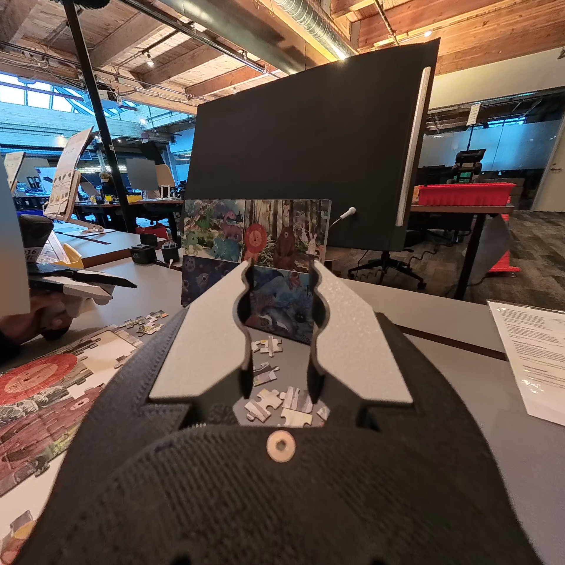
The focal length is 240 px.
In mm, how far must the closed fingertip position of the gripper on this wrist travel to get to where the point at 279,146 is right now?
348

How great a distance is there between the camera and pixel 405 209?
329 mm

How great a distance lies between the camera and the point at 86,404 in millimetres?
287

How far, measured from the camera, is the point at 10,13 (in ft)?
10.900

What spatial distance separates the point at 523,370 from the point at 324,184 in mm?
373

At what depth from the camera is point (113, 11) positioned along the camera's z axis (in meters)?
3.503

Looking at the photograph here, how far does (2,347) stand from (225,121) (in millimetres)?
543

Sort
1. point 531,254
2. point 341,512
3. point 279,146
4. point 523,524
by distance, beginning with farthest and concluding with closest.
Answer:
point 531,254
point 279,146
point 523,524
point 341,512

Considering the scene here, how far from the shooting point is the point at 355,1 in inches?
127.39

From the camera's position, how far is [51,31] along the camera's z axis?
373.8cm

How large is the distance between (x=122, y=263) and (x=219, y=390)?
91.1cm

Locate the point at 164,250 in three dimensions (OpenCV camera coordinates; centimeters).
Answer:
(-38.7, -10.5, 77.7)

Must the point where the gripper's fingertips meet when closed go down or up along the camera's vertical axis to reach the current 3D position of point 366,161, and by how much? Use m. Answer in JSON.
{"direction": "up", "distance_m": 0.164}

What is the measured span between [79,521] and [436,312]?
522 mm

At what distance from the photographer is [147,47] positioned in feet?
14.154

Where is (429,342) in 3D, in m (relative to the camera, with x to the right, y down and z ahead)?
(0.228, 0.093, 0.369)

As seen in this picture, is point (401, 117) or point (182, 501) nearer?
point (182, 501)

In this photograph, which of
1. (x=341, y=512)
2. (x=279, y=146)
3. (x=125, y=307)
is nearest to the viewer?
(x=341, y=512)

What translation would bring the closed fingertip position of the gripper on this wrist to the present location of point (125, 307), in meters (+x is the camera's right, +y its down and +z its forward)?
(-0.342, 0.068, 0.365)

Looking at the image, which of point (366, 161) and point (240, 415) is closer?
point (240, 415)

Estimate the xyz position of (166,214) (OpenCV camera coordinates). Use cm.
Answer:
(-166.8, -96.8, 339.8)

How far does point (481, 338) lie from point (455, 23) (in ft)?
20.183

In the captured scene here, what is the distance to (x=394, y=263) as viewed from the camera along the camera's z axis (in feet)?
7.301

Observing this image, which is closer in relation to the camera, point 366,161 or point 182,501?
point 182,501

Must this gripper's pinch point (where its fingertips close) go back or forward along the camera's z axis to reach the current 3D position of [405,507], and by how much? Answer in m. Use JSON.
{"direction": "back", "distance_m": 0.111}

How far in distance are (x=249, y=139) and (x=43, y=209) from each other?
4.531ft

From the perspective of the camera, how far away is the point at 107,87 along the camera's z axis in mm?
4817
